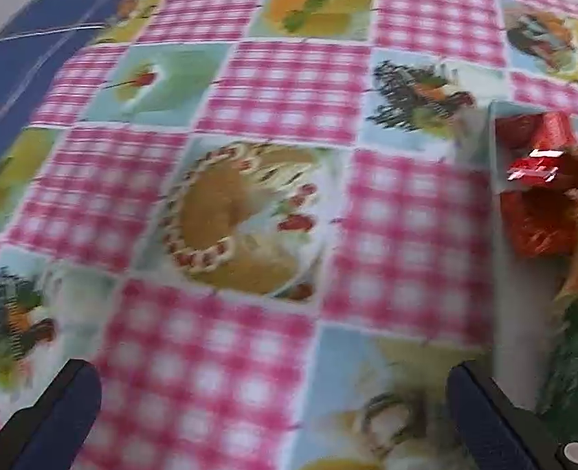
Prompt: Estimate, in the real 3D scene, the distance from the surface at x=432, y=77 to the surface at x=253, y=279. [centimeters]
Response: About 22.0 cm, straight-line.

Prompt: How far is the surface at x=111, y=116 from me, looking through this camera? [centimeters]
Response: 33.5 cm, roughly.

Prompt: Find the real distance, not the image one, between the surface at x=111, y=116 and the surface at x=260, y=449. [centimeters]
Response: approx 29.0 cm

